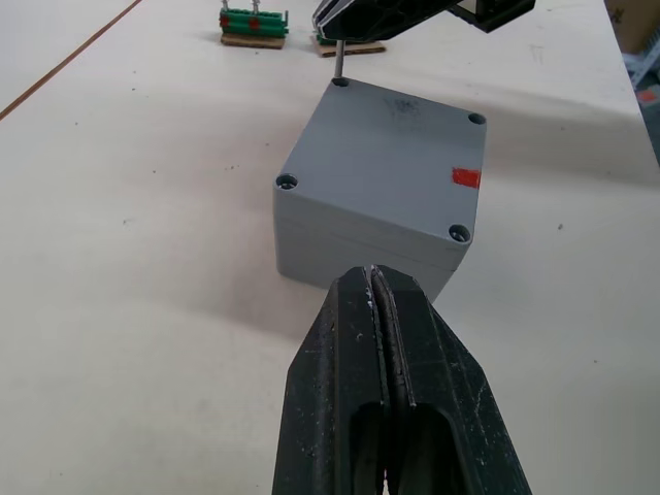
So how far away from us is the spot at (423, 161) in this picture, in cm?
Maybe 15.2 centimetres.
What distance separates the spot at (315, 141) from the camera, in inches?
6.0 inches from the camera.
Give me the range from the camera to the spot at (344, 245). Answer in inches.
5.9 inches from the camera.
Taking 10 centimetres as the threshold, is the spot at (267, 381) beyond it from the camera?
yes
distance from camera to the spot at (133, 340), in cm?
Close to 16.2 centimetres.
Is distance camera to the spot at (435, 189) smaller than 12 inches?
yes
